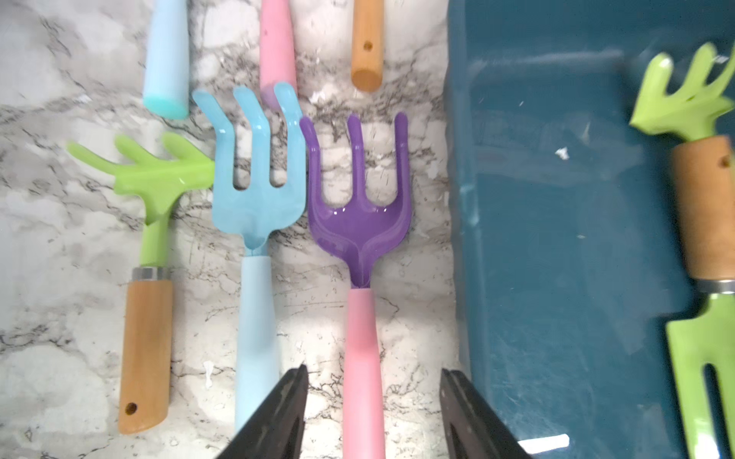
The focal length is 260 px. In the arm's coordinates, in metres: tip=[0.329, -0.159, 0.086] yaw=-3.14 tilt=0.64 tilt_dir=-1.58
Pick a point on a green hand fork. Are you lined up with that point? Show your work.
Green hand fork: pixel (157, 179)
Going straight down, the gripper lands at: (370, 342)
Offset right in the picture ~ -0.146 m
Offset up in the picture ~ 0.098 m
Picture right, in the arm's axes = (cos(yaw), sin(yaw)) = (cos(-3.14), sin(-3.14)) = (-1.000, -0.002)
Picture up, in the arm's axes = (-sin(yaw), cos(yaw)) = (0.002, -1.000)
Move = offset right * picture right + offset up * picture up = -0.146 * (-1.000, -0.002) + 0.098 * (0.002, -1.000) = (0.146, -0.098) m
New position = tip + move = (0.329, -0.159) + (0.146, -0.098) = (0.475, -0.257) m
Length of the move = sqrt(0.146**2 + (-0.098)**2) = 0.176 m
Lined up (within 0.02 m)? 0.176 >= 0.02, so no
